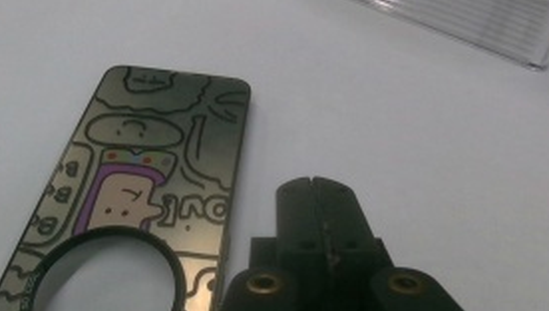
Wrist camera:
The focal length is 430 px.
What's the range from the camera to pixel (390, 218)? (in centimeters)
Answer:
Roughly 20.0 centimeters from the viewpoint.
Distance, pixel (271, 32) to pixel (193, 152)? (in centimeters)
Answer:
Just about 12.3 centimeters.
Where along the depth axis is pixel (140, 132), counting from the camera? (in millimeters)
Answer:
Approximately 204 millimeters.
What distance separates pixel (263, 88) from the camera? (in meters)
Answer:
About 0.252 meters.
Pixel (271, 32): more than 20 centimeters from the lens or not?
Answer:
Yes
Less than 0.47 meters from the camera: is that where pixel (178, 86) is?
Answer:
Yes
